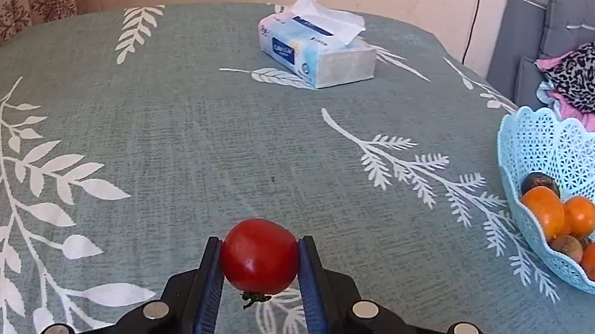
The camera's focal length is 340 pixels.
The small red tomato at x=259, y=252, the tissue box at x=298, y=43: which is bigger in real life?
(a) the tissue box
(b) the small red tomato
a
Which direction, right or left, would a robot push the light blue lattice basket at x=534, y=142 to get it to the tissue box at x=298, y=43?
(a) right
(b) left
b
Which way does the orange at x=540, y=200 need to move relative to the camera to reach the small red tomato at x=259, y=252, farther or closer?
(a) closer
(b) farther
a
left or right: which way should the orange at x=540, y=200 move to be centred horizontally in the shot?
(a) right
(b) left
b
versus the small red tomato at x=259, y=252, is the tissue box at x=298, y=43 farther or closer in camera depth?
(a) closer
(b) farther
b
Going by the photo, to move the small red tomato at x=259, y=252 to where the orange at x=540, y=200 is, would you go right or left?
(a) right
(b) left
a
Relative to the photo, should the orange at x=540, y=200 be pushed down or up so it arrives at the tissue box at x=298, y=43?
(a) up
(b) down
a
